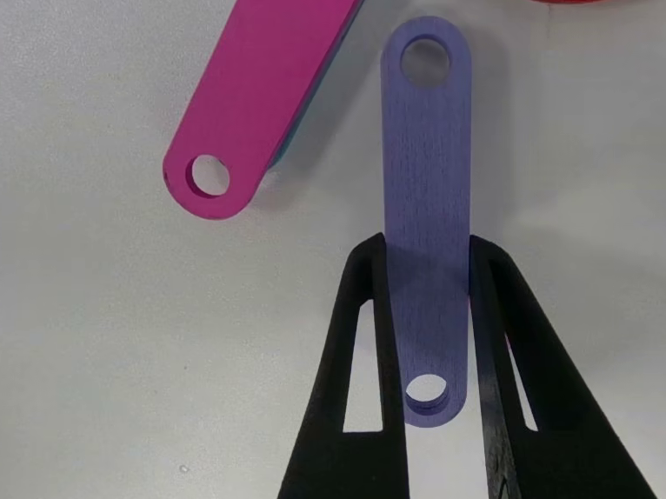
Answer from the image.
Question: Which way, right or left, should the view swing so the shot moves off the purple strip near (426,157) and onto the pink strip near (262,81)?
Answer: left

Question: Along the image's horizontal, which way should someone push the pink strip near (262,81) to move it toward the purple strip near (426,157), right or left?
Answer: right

